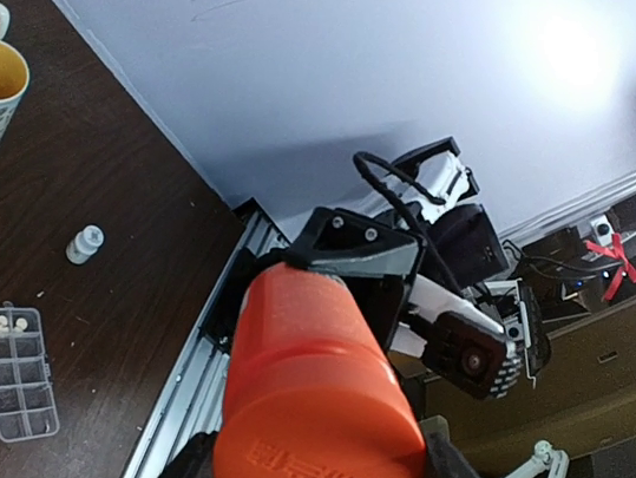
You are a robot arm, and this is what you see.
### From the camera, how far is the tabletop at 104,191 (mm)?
It's roughly 481mm from the lens.

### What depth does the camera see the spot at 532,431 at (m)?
Close to 2.164m.

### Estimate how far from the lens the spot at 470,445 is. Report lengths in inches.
It's 93.5in away.

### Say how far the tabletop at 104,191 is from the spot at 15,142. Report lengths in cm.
Looks like 14.1cm.

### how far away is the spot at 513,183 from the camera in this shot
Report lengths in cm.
It's about 64.9cm away.

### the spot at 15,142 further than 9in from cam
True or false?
True.

